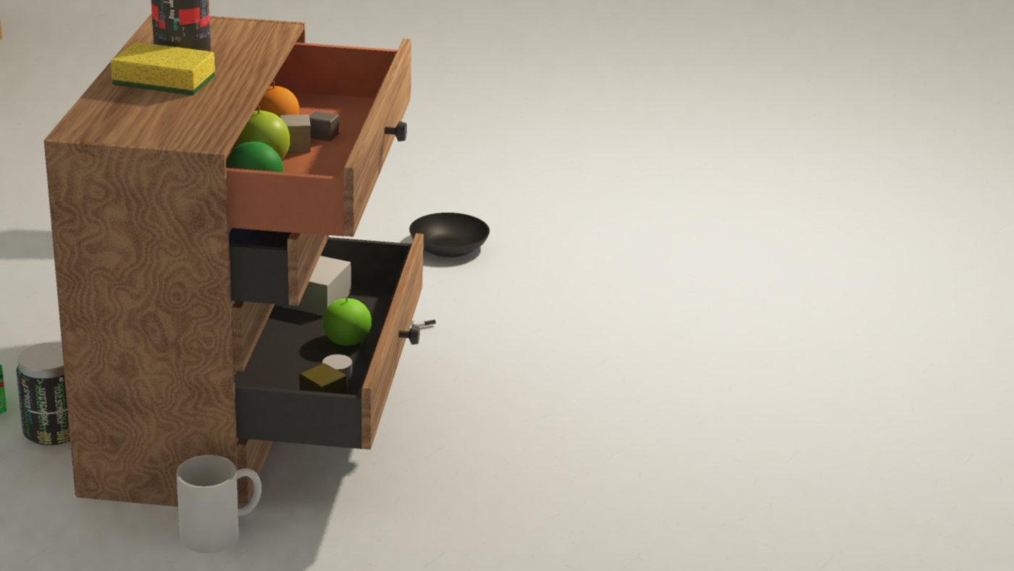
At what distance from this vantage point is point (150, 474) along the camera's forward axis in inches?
95.16

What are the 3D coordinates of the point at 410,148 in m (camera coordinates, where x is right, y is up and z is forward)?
(-0.186, 0.263, 3.519)

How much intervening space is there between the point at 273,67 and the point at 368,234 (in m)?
0.763

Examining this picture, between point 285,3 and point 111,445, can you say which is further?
point 285,3

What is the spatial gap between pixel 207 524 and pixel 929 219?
61.99 inches

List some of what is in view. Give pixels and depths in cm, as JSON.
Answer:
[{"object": "mug", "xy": [211, 502], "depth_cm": 231.3}, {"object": "jar", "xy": [43, 394], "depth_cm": 251.1}]

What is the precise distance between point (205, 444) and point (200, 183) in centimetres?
37.4

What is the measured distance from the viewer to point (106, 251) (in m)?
2.268

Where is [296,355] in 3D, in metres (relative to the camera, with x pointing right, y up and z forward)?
(-0.297, -0.099, 2.580)

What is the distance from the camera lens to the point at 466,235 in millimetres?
3172

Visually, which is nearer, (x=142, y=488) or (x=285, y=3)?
(x=142, y=488)

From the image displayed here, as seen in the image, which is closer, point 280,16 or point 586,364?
point 586,364

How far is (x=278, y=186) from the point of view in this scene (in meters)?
2.215

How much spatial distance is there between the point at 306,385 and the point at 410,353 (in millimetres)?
395

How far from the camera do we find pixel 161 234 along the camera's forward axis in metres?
2.249

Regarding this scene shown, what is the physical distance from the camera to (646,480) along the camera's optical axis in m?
2.532

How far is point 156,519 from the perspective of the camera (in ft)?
7.901

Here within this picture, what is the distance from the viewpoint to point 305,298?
2.682 meters
